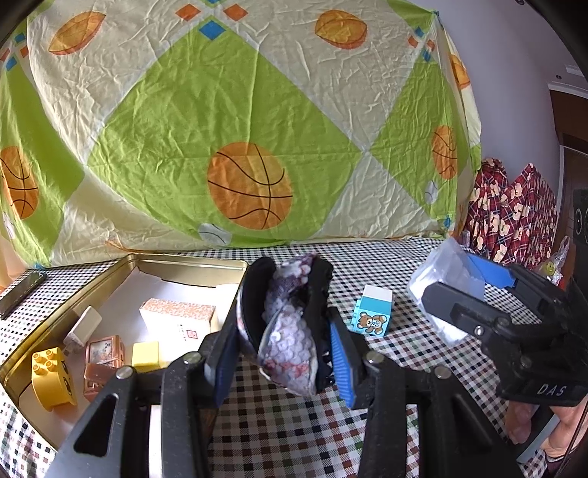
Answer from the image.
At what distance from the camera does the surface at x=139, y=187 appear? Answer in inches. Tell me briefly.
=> Along the camera's viewing axis, the surface at x=139, y=187 is 13.1 in out.
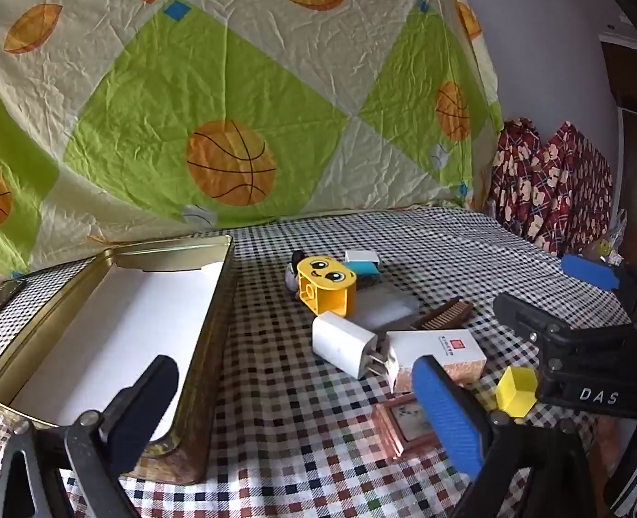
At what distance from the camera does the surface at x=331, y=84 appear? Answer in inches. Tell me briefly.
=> Along the camera's viewing axis, the surface at x=331, y=84 is 18.1 in out.
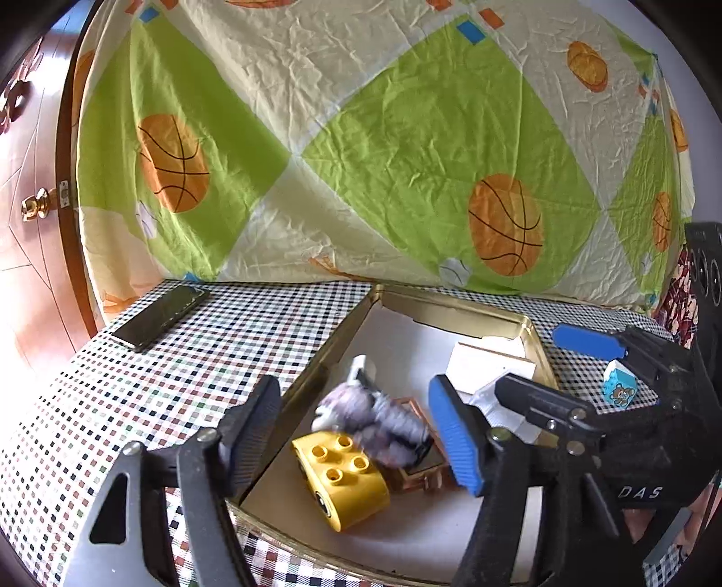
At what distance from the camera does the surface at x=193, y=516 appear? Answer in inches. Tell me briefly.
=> Along the camera's viewing axis, the surface at x=193, y=516 is 1.6 in out.
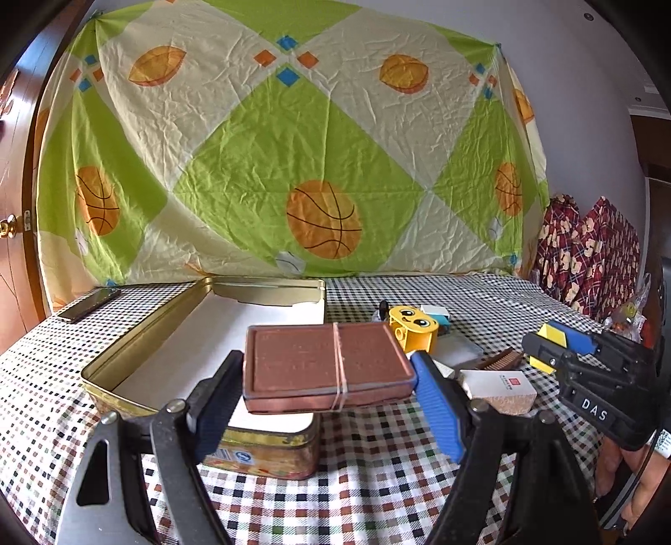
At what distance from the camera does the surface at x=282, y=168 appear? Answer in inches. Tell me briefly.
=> Along the camera's viewing axis, the surface at x=282, y=168 is 17.5 in out.
